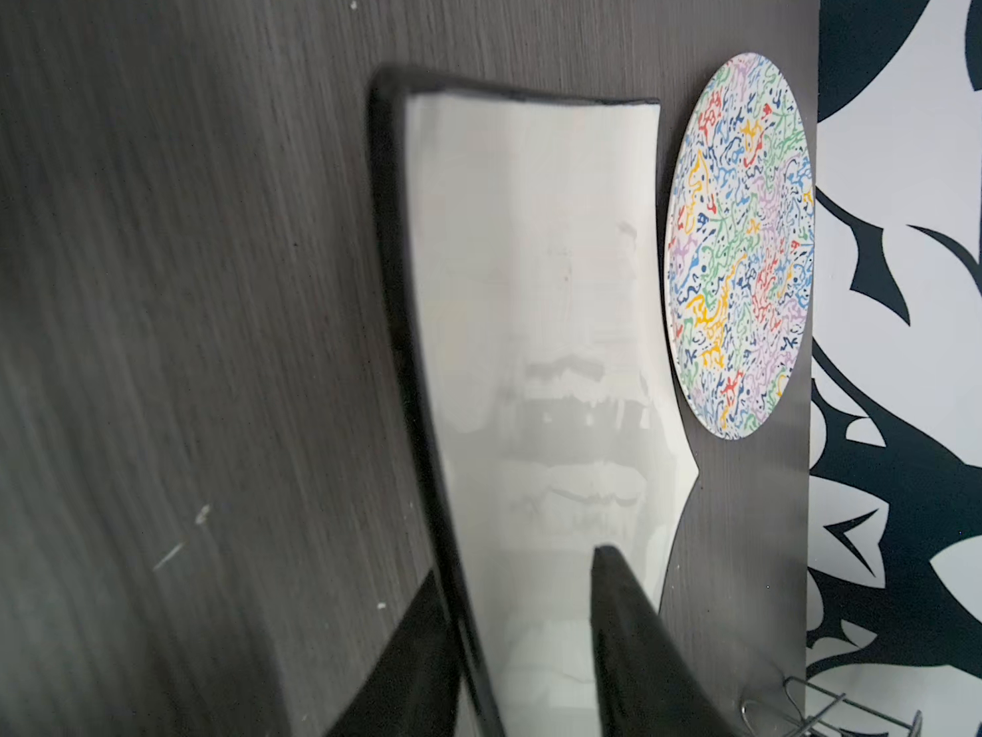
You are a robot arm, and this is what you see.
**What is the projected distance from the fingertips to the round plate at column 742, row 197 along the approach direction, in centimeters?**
It's 25.9 cm.

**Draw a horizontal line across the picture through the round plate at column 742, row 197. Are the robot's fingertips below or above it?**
In the picture, the robot's fingertips are below the round plate at column 742, row 197.

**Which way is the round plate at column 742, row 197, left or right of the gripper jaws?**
Right!

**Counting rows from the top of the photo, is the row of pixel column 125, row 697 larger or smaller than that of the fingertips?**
The row number is larger for pixel column 125, row 697.

